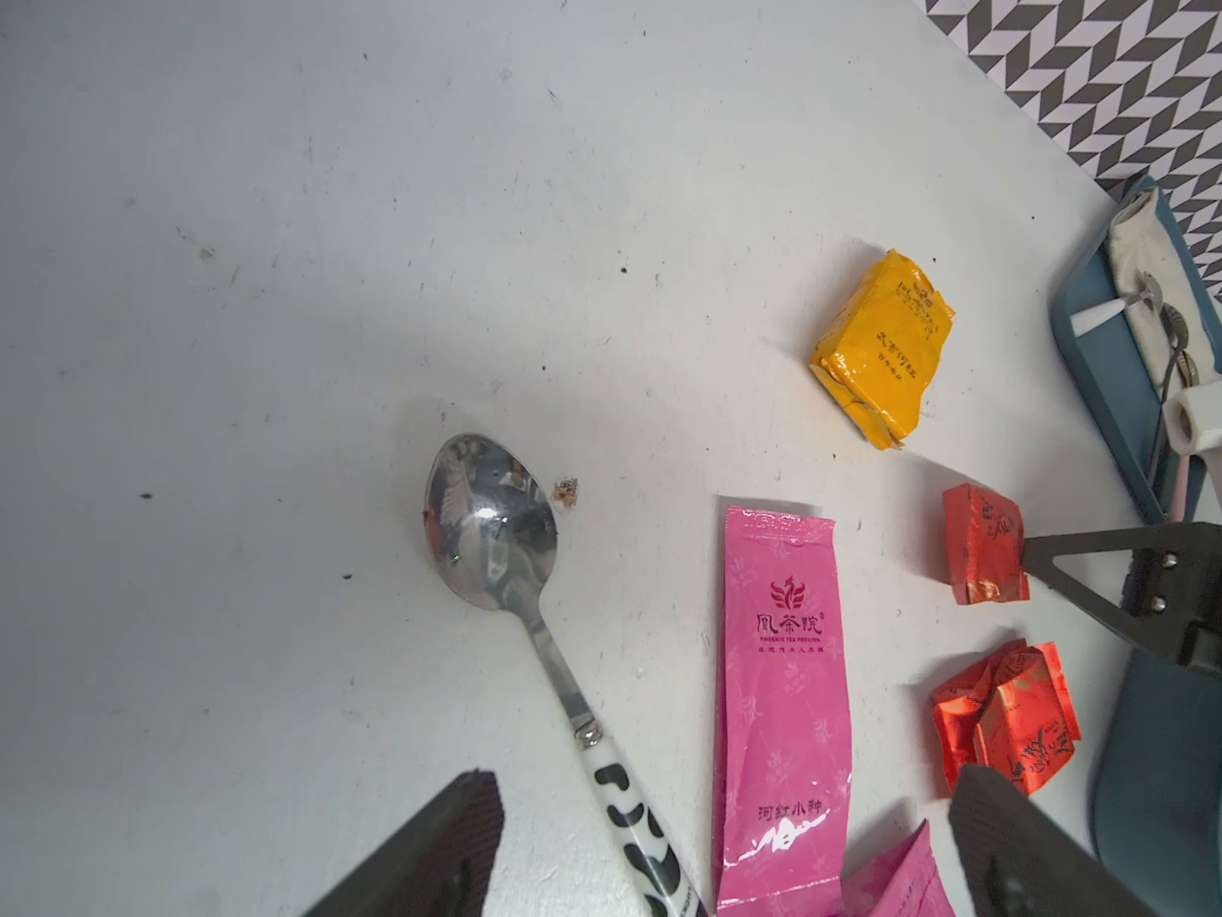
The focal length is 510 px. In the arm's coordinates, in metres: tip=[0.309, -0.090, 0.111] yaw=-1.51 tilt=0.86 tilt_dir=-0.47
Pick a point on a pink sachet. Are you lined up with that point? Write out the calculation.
Pink sachet: at (783, 730)
Going straight down, the gripper lands at: (535, 692)
Gap right in the picture: about 0.099 m
Gap up in the picture: about -0.020 m
Picture right, in the arm's axes = (cos(yaw), sin(yaw)) = (cos(-1.51), sin(-1.51)) = (0.061, -0.998)
Picture up, in the arm's axes = (-sin(yaw), cos(yaw)) = (0.998, 0.061)
Move = gap right * picture right + gap up * picture up = 0.099 * (0.061, -0.998) + (-0.020) * (0.998, 0.061) = (-0.014, -0.100) m
Goal = tip + move = (0.309, -0.090) + (-0.014, -0.100) = (0.295, -0.190) m
Distance to move = sqrt((-0.014)^2 + (-0.100)^2) = 0.101 m
Lined up (within 0.02 m)? 0.101 >= 0.02, so no
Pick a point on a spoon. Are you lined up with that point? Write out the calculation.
Spoon: at (487, 510)
Going straight down, the gripper lands at: (535, 692)
Gap right in the picture: about -0.024 m
Gap up in the picture: about 0.053 m
Picture right, in the arm's axes = (cos(yaw), sin(yaw)) = (cos(-1.51), sin(-1.51)) = (0.061, -0.998)
Picture up, in the arm's axes = (-sin(yaw), cos(yaw)) = (0.998, 0.061)
Move = gap right * picture right + gap up * picture up = -0.024 * (0.061, -0.998) + 0.053 * (0.998, 0.061) = (0.051, 0.027) m
Goal = tip + move = (0.309, -0.090) + (0.051, 0.027) = (0.360, -0.063) m
Distance to move = sqrt(0.051^2 + 0.027^2) = 0.058 m
Lined up (within 0.02 m)? 0.058 >= 0.02, so no
